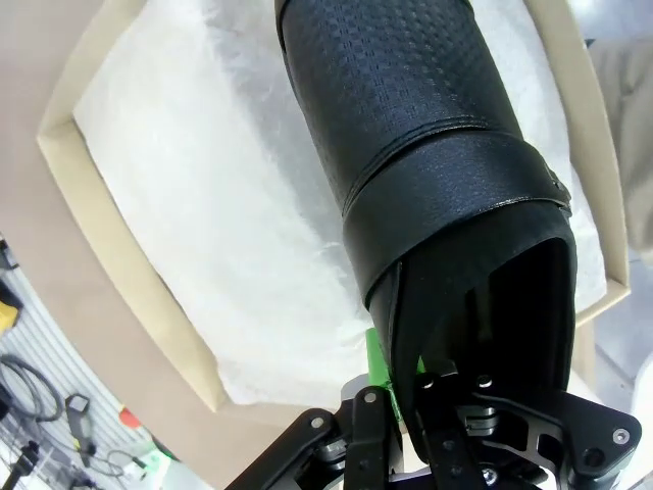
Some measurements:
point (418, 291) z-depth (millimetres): 91
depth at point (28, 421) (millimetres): 640
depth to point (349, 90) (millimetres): 104
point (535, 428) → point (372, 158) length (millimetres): 87
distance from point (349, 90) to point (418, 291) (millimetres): 62
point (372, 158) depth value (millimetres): 101
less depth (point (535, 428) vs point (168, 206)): point (535, 428)
